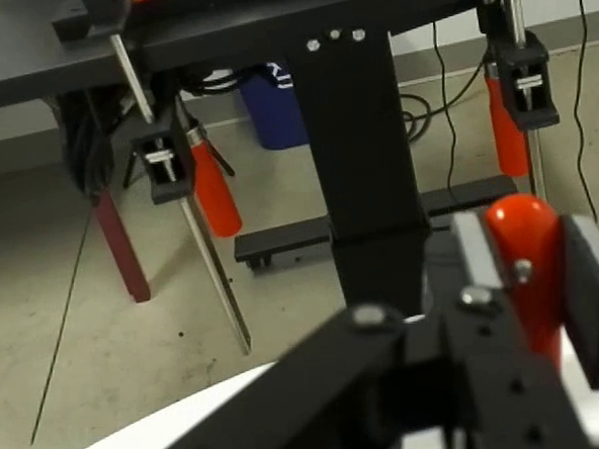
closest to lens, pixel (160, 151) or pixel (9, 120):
Pixel (160, 151).
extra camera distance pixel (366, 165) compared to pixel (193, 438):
0.437 m.
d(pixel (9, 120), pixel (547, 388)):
2.156 m.
